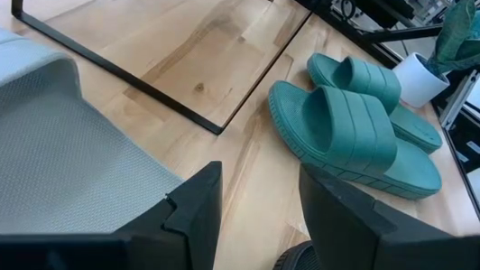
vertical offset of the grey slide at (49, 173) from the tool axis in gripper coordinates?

down by 2.6 cm

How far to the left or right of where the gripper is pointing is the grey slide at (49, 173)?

left by 11.3 cm

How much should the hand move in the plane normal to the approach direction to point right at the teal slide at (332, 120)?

right by 8.5 cm, down by 4.1 cm

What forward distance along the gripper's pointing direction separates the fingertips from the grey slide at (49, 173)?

4.4 cm

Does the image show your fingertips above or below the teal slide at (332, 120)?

below

